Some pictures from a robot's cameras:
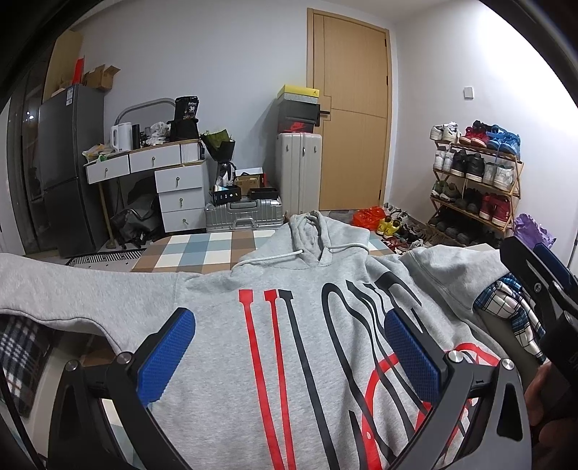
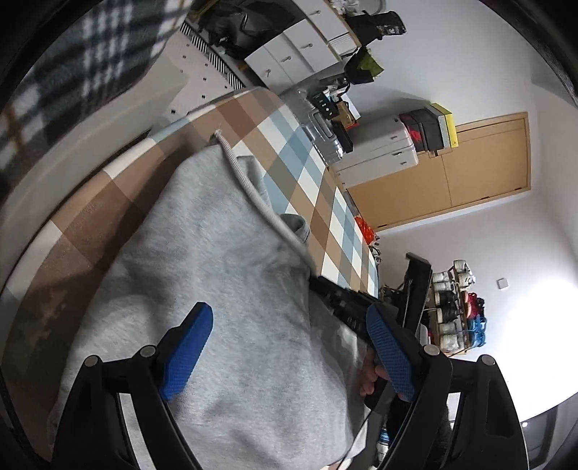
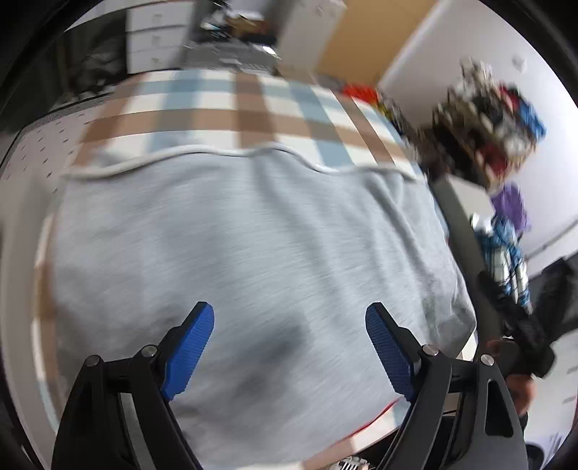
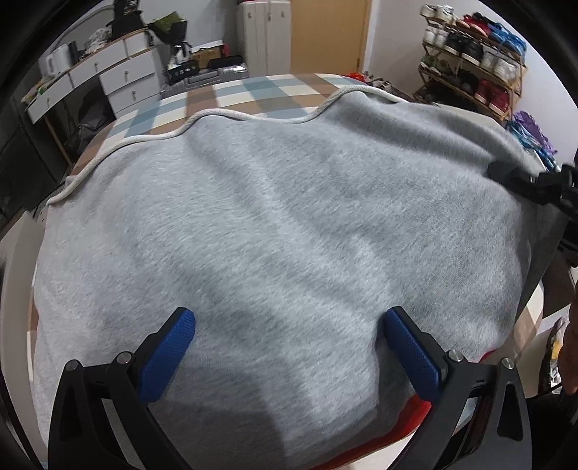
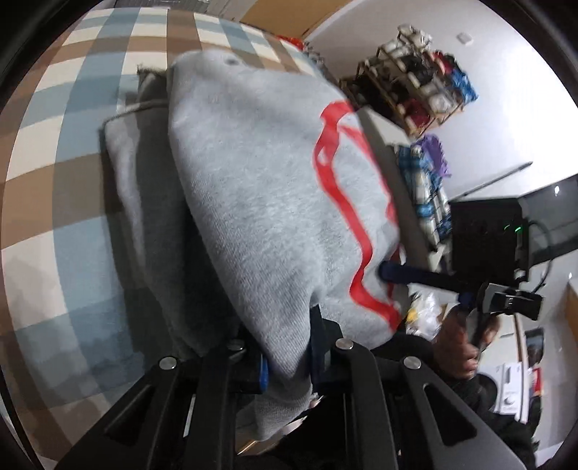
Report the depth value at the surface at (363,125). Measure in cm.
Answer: 46.7 cm
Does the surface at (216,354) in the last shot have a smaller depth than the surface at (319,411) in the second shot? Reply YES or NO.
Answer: YES
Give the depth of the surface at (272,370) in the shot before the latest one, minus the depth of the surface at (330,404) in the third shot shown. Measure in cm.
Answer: -7.0 cm
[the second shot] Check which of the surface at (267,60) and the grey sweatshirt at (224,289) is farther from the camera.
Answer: the surface at (267,60)
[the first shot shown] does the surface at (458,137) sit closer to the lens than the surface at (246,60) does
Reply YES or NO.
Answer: YES
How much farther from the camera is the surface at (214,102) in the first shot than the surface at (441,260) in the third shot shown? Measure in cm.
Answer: 98.8 cm
